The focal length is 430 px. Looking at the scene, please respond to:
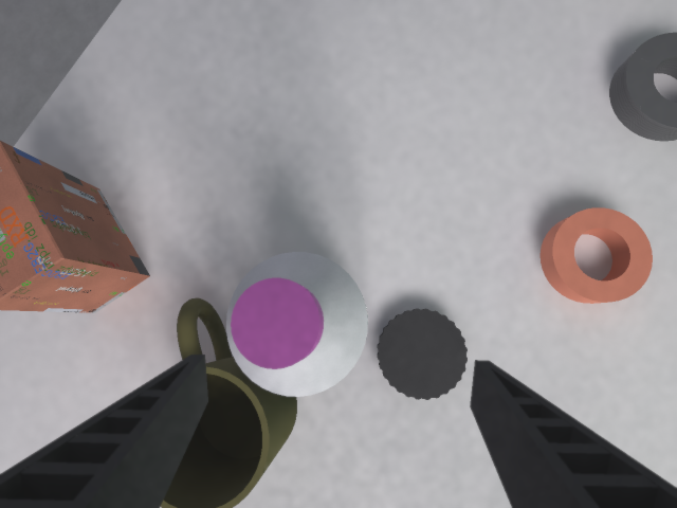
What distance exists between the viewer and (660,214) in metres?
0.273

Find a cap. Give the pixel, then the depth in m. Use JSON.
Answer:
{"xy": [422, 354], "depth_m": 0.257}

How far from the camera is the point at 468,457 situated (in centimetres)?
25.8

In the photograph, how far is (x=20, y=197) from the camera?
0.214m

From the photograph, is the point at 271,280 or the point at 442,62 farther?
the point at 442,62

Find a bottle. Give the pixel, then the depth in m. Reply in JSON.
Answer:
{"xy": [296, 323], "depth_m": 0.141}

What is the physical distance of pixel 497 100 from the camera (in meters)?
0.292

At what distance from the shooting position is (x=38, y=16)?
53.14 inches

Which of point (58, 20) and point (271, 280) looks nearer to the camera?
point (271, 280)

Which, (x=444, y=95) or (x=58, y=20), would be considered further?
(x=58, y=20)

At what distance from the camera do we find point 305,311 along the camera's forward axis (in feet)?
0.463

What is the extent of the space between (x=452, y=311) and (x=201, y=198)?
0.610 ft

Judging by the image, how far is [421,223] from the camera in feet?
0.927

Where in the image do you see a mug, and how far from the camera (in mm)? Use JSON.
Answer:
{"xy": [226, 423], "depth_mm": 268}

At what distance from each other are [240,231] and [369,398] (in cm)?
13.9

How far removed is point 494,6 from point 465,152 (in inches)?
4.38

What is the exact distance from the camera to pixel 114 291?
10.89 inches

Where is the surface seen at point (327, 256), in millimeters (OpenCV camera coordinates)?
(-7, 2, 284)

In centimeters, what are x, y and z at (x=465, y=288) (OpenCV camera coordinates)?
(8.2, 2.2, 27.4)

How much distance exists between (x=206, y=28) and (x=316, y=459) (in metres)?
0.312

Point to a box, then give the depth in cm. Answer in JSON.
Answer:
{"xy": [59, 240], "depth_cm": 21.4}
